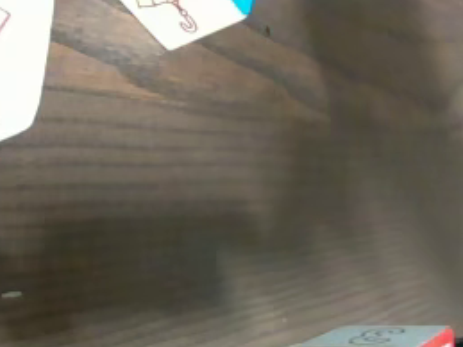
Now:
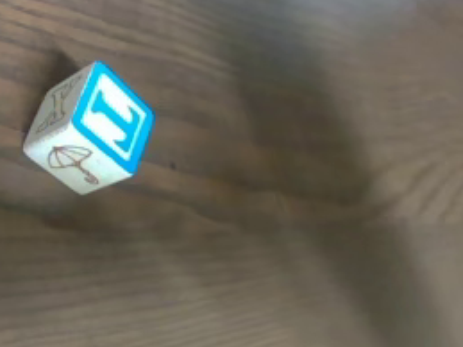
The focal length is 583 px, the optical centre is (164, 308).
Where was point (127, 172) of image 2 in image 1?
[239, 14]
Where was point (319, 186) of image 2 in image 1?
[411, 85]
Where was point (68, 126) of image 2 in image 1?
out of view
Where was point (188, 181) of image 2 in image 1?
[283, 54]
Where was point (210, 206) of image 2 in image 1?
[303, 89]
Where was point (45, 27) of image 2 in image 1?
out of view
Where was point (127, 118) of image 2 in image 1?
out of view
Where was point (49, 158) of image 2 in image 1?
out of view
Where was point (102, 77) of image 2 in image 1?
out of view
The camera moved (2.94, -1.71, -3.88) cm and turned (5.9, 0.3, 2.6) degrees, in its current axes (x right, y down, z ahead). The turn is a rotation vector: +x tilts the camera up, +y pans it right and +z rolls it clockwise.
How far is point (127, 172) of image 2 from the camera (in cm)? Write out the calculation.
Match in image 1: (239, 14)
Lens distortion: small
Corrected for the turn = (239, 14) rotated by (-5.9, -0.3, -2.6) degrees = (221, 83)
Parallax in x = 221 - 127 = 94 px
Pixels from centre = 221 - 164 = 57 px
Depth = (focal length * move right - pixels from centre * move ahead) / parallax = (583 * 2.94 - 57 * (-3.88)) / 94 = (1714.02 - (-221.16)) / 94 = 1935.18 / 94 = 20.6 cm
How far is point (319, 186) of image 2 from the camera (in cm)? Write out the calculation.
Match in image 1: (411, 85)
Lens distortion: small
Corrected for the turn = (411, 85) rotated by (-5.9, -0.3, -2.6) degrees = (390, 141)
Parallax in x = 390 - 319 = 71 px
Pixels from centre = 390 - 164 = 226 px
Depth = (focal length * move right - pixels from centre * move ahead) / parallax = (583 * 2.94 - 226 * (-3.88)) / 71 = (1714.02 - (-876.88)) / 71 = 2590.9 / 71 = 36.5 cm
